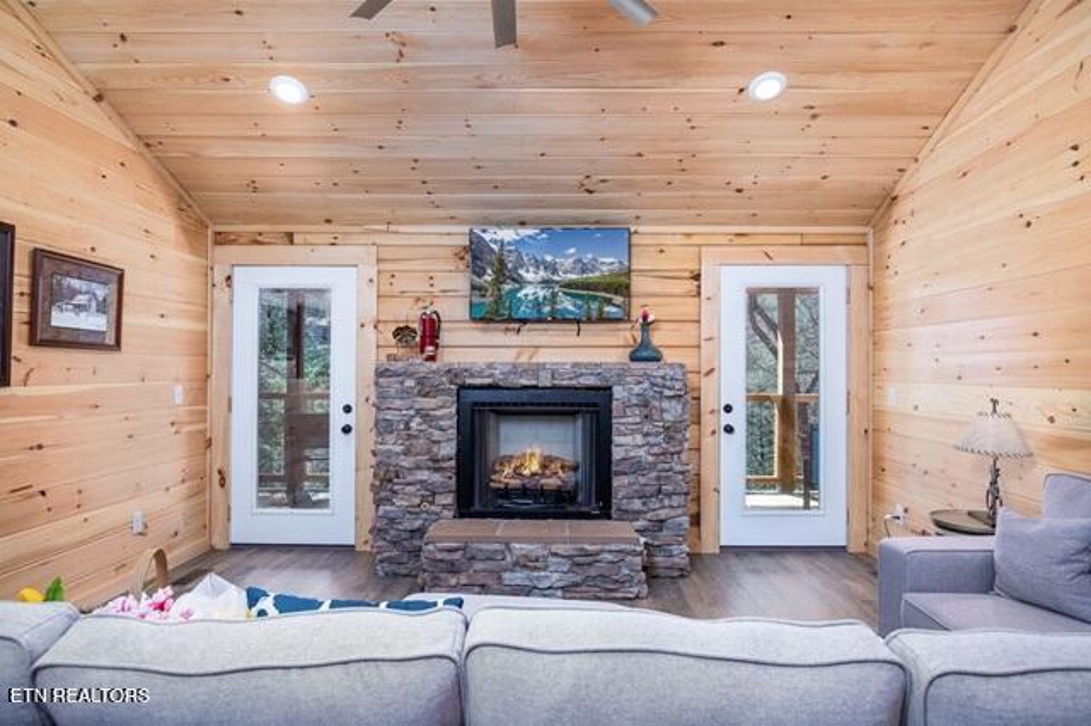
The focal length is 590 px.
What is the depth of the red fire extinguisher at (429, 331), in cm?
402.3
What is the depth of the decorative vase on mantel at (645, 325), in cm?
397.3
